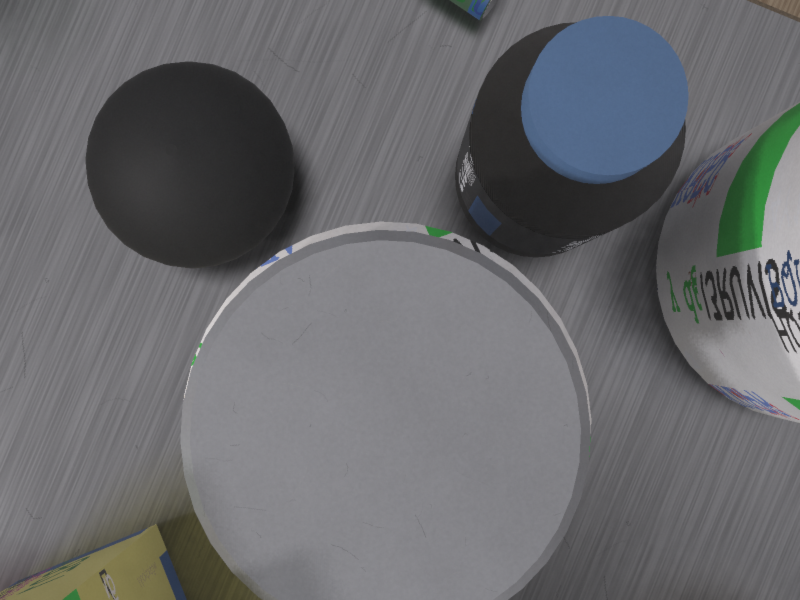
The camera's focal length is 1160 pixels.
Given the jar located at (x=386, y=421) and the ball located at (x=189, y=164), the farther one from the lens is the ball.
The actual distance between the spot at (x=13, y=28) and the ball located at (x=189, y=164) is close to 0.09 m.
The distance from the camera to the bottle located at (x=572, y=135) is 0.22 m.
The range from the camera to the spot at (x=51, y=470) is 0.33 m.
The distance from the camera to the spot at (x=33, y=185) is 0.33 m.
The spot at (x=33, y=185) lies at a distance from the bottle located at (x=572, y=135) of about 0.18 m.
